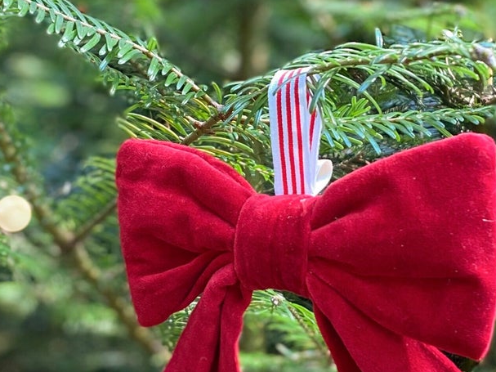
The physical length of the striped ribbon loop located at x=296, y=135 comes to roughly 4 centimeters.
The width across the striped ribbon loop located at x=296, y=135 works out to 2 centimeters.
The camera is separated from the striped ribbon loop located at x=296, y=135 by 53 centimeters.
